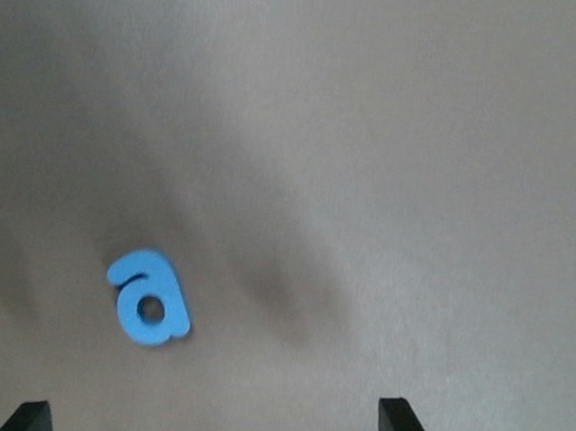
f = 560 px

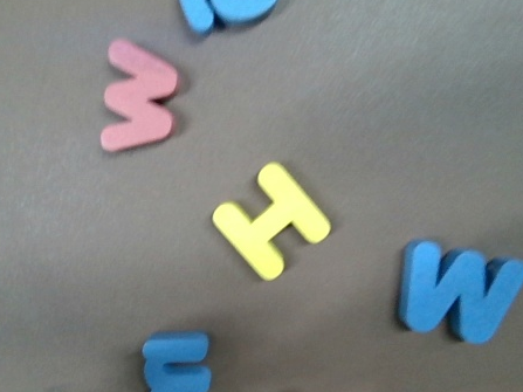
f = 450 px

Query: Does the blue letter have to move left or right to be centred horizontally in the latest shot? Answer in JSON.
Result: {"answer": "left"}
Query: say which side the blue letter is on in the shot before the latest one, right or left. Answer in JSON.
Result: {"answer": "left"}
